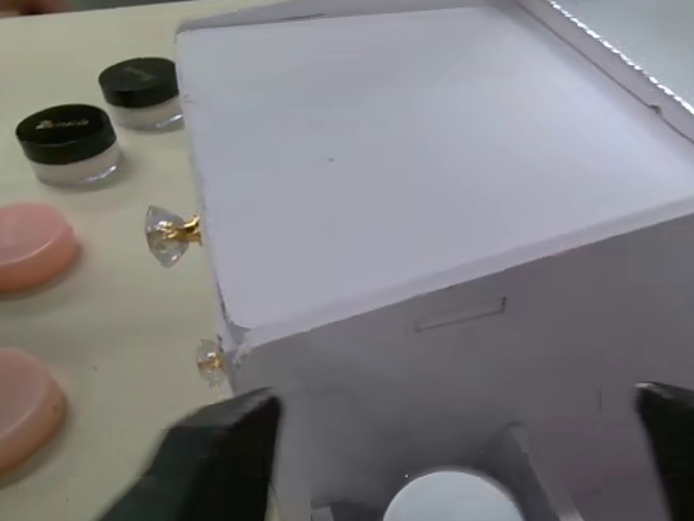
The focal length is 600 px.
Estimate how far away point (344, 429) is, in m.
0.129
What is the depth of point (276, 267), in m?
0.122
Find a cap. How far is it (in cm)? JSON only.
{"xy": [71, 132], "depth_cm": 35.0}
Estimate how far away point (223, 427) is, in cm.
7.6
